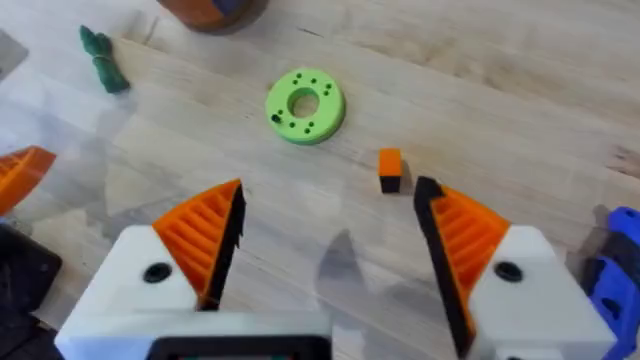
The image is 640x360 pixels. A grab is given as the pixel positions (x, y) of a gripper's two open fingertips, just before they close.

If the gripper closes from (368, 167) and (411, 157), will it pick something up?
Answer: Yes

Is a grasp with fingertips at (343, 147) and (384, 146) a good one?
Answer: No

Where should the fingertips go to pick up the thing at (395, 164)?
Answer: [[369, 167], [411, 166]]

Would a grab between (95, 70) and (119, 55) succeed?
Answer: Yes

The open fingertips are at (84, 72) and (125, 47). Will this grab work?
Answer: Yes

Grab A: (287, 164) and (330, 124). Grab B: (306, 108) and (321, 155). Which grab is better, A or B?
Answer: B

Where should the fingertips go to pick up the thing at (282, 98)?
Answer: [[265, 132], [304, 110]]

